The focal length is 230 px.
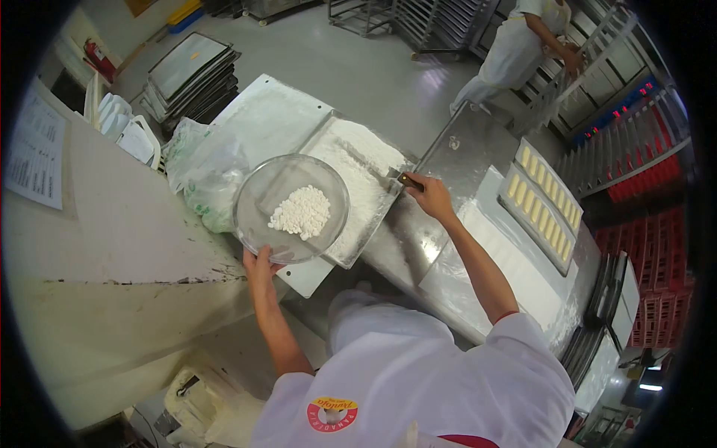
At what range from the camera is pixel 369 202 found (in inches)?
22.30

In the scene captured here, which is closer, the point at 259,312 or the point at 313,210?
the point at 259,312

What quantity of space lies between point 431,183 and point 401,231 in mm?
168

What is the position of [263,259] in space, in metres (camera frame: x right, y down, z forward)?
(-0.162, 0.072, 0.394)

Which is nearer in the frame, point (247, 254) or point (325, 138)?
point (247, 254)

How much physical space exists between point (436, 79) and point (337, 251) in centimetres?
209.2

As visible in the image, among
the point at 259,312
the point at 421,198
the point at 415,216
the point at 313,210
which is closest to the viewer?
the point at 259,312

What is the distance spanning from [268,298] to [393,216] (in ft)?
1.185

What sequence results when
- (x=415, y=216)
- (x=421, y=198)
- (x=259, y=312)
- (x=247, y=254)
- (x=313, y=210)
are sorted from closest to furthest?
(x=259, y=312) → (x=247, y=254) → (x=421, y=198) → (x=313, y=210) → (x=415, y=216)

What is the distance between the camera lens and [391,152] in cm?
59.6

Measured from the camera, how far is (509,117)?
1.255 m

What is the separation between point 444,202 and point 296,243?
1.139ft

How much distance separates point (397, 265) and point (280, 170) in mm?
372

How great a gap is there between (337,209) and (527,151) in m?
0.732

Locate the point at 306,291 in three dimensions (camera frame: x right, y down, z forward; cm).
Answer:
(-11.3, 17.6, 54.2)

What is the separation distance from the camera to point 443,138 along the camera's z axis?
64.9 centimetres

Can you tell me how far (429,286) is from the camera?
54.9cm

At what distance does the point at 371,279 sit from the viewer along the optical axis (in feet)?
3.991

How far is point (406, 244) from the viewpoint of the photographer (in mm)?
570

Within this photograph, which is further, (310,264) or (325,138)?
(325,138)

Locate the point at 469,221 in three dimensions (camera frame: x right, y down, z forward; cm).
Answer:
(32.8, 0.2, 58.2)

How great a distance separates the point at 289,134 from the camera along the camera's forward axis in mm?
615

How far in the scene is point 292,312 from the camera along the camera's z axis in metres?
1.159
